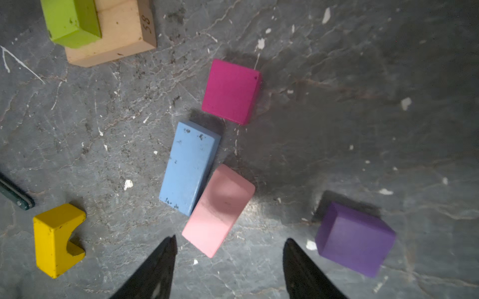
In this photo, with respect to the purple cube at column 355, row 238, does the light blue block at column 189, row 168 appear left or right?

Left

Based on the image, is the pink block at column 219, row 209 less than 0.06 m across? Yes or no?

Yes

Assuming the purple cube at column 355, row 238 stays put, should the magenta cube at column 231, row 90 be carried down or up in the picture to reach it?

Down

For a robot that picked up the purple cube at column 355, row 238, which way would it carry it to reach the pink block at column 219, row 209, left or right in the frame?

Left

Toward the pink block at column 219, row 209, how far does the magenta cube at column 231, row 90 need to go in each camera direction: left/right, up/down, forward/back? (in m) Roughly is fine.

Left 0.01 m, down 0.07 m, forward 0.02 m

